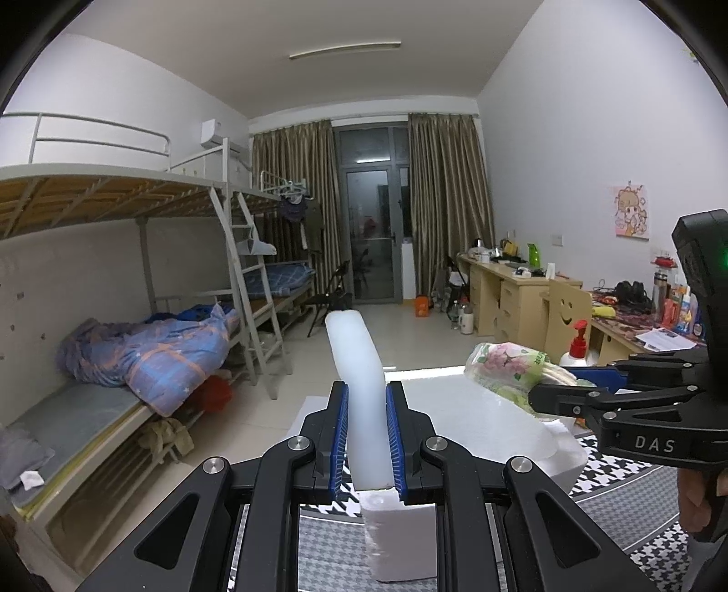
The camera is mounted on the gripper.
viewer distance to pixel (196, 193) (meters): 1.56
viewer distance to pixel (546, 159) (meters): 1.77
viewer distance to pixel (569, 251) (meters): 1.71
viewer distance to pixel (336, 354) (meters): 0.15
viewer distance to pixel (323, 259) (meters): 3.78
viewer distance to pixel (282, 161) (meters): 3.45
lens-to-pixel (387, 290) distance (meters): 4.05
